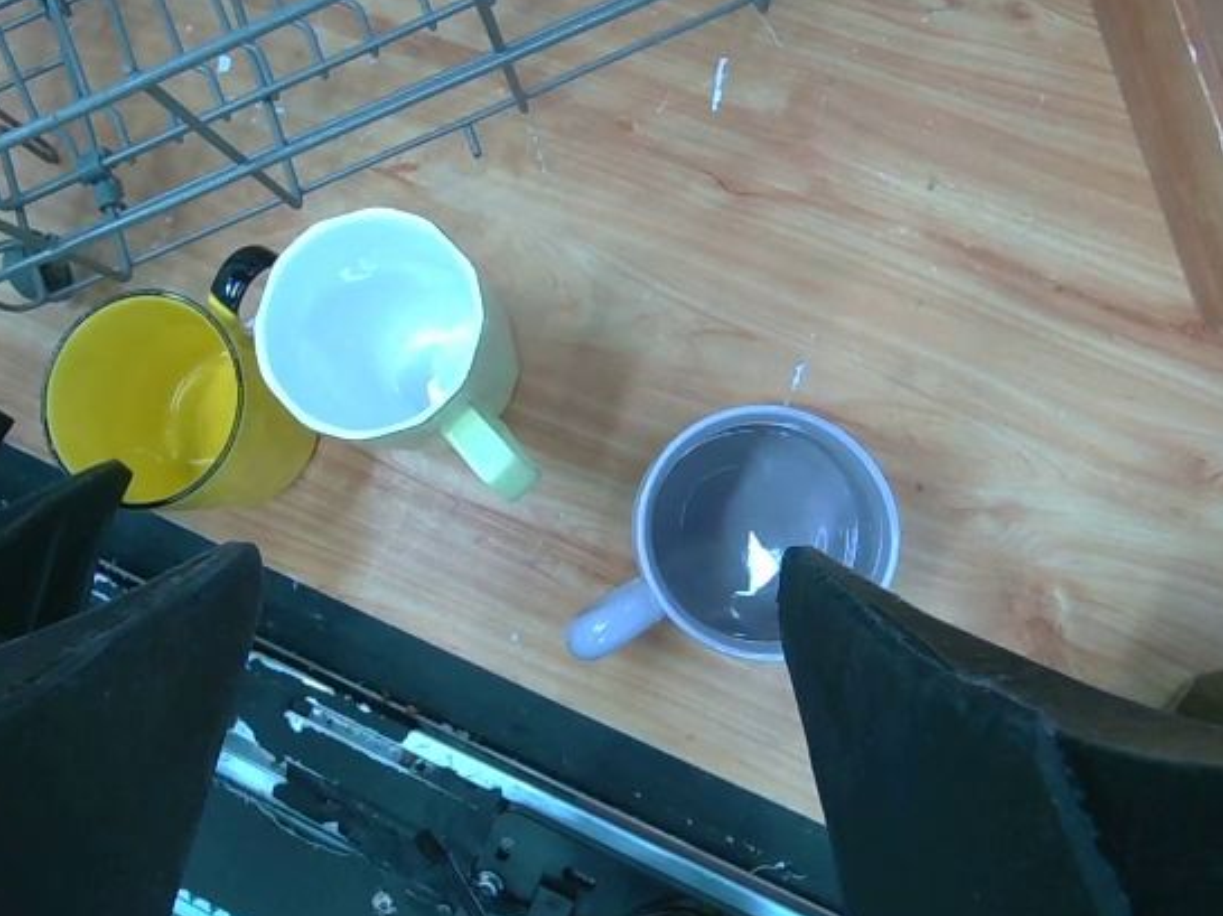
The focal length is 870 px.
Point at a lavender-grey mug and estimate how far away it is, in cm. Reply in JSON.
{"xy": [755, 482], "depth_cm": 38.1}
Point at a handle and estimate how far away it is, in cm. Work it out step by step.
Position in the image: (628, 610)
Endpoints: (570, 650), (652, 595)
Size in the image = √((652 - 570)² + (650 - 595)²) = 99 px
Real size ≈ 3.7 cm
Depth = focal length · real size / size in the image = 870 · 3.7 / 99 = 32.5 cm
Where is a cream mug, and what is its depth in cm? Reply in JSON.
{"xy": [384, 334], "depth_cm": 34.4}
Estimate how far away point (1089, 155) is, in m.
0.38
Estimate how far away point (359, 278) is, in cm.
32.3
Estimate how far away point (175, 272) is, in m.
0.44
